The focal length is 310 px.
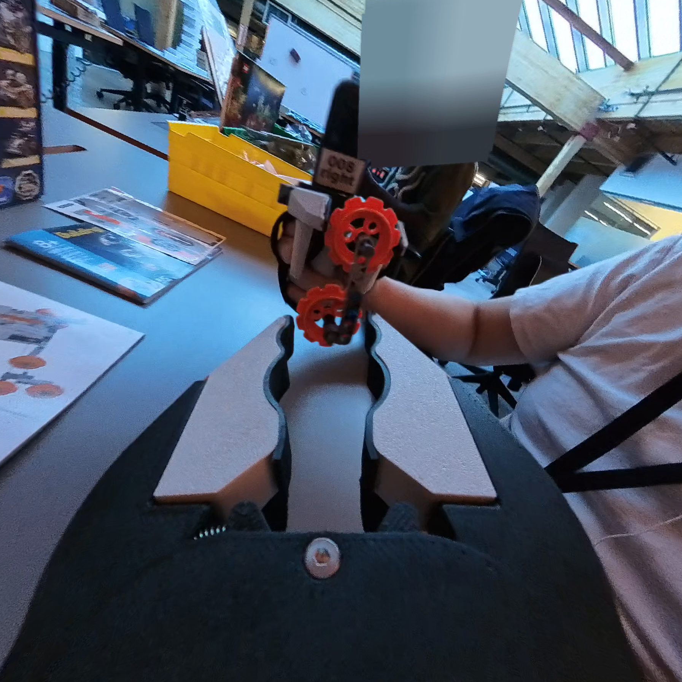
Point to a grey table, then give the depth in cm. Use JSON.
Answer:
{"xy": [204, 315], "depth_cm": 31.2}

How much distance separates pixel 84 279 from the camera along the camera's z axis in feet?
0.90

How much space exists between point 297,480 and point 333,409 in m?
0.09

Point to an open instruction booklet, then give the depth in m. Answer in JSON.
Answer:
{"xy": [25, 359], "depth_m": 0.192}

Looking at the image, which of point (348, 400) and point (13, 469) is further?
point (348, 400)

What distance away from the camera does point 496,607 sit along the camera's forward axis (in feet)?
0.15

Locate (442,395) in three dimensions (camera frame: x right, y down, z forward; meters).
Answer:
(0.029, 0.016, 0.088)

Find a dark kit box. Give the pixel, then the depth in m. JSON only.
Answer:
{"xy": [2, 97], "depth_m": 0.255}

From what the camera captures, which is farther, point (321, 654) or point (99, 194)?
point (99, 194)

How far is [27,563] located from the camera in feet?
0.42

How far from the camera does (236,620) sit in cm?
4.3

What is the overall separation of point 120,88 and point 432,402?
5782mm

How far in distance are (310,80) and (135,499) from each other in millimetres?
4109

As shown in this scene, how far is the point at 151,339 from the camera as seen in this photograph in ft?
0.83

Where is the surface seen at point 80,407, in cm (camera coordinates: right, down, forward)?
(-16.4, 4.2, 18.7)

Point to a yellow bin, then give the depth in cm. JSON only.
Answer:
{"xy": [220, 176], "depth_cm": 50.6}

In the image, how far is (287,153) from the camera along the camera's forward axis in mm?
757

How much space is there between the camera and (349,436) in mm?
273

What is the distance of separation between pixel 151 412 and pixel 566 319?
0.43m

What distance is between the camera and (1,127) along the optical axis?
0.863 ft

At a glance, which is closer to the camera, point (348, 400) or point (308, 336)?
point (308, 336)
